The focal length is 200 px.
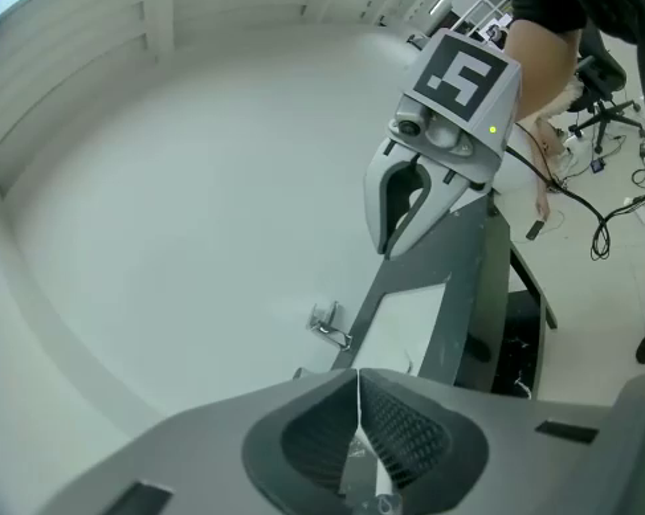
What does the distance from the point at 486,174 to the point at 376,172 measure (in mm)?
101

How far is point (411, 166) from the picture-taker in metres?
0.169

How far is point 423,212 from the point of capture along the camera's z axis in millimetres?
166

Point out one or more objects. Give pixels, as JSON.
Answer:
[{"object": "counter", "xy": [465, 318]}]

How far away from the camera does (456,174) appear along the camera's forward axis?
14.5 centimetres

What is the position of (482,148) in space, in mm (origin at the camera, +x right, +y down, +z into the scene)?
(130, -96, 125)

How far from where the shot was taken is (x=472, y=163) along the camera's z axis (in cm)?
13.4

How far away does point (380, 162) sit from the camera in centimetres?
17.8

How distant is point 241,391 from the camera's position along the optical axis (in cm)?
65.8

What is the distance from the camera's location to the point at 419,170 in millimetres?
163

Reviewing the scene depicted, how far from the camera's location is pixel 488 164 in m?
0.127

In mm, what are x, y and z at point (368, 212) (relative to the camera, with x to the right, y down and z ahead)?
(46, -46, 197)
